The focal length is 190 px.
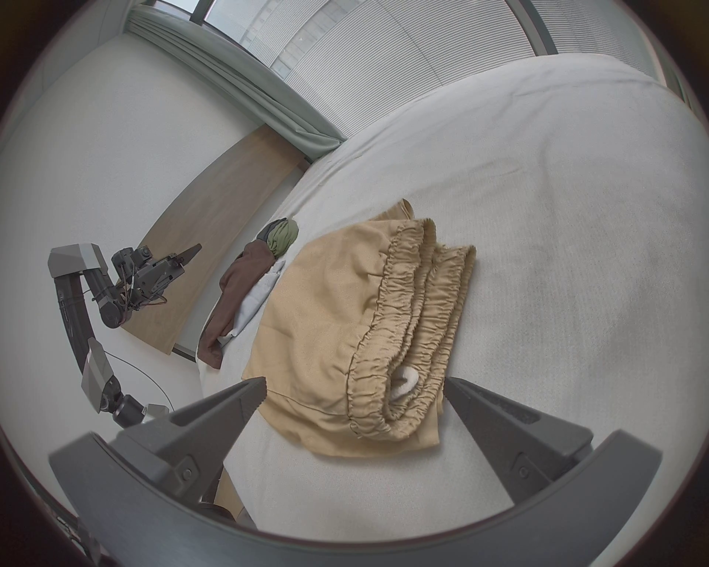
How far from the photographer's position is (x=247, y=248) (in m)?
0.586

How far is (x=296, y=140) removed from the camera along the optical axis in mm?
1038

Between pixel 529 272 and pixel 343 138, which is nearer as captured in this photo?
pixel 529 272

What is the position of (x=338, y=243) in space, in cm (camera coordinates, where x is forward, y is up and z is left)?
(22.3, 4.9, 1.8)

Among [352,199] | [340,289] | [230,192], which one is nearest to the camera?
[340,289]

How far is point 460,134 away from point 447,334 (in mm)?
334

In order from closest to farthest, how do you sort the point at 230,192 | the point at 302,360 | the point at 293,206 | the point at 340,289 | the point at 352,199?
the point at 302,360
the point at 340,289
the point at 352,199
the point at 293,206
the point at 230,192

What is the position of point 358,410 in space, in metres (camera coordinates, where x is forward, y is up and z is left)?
(0.096, -0.071, -0.003)

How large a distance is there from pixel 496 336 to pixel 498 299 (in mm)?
26

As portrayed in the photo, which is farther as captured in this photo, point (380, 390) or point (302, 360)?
point (302, 360)

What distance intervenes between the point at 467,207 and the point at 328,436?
0.770 feet

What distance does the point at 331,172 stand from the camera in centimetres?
60.8

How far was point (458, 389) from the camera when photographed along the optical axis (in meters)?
0.075

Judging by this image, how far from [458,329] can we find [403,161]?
32.6 centimetres

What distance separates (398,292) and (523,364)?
0.306ft

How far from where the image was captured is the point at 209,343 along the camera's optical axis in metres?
0.389

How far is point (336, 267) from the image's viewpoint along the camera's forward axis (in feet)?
0.678

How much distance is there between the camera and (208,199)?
80.9cm

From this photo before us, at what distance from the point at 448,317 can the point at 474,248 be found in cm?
5.8

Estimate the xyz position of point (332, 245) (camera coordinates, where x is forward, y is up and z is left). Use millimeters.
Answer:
(228, 47, 25)

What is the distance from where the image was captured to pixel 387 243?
165mm

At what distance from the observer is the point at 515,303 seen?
98mm

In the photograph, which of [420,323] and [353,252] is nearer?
[420,323]
